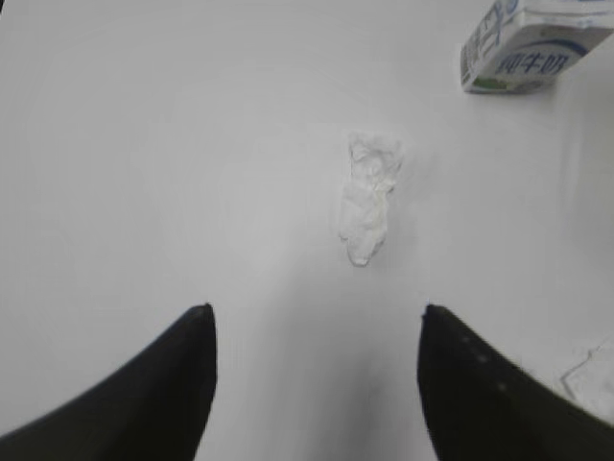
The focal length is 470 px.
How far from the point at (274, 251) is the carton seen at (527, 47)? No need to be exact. 22 cm
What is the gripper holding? The gripper isn't holding anything.
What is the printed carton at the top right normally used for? It is normally used to hold milk for drinking.
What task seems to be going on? The gripper seems to be getting ready to pick up a crumpled white piece of tissue from a white surface.
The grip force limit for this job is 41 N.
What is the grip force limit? The grip force limit is 41 N.
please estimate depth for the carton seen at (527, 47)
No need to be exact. 31 cm
